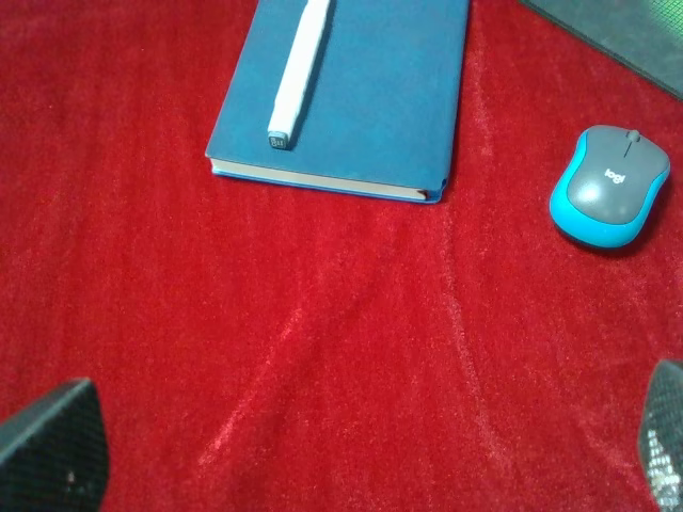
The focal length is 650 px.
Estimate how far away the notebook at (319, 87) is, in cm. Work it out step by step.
Actual size ≈ 15.7 cm
Edge pixels: (232, 77), (457, 103)
Apparent size = √((457 - 232)² + (103 - 77)²) = 226 px
Depth = focal length × actual size / apparent size = 650 × 15.7 / 226 = 45.2 cm
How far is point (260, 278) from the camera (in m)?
0.40
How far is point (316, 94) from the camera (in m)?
0.45
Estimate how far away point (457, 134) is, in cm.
45.0
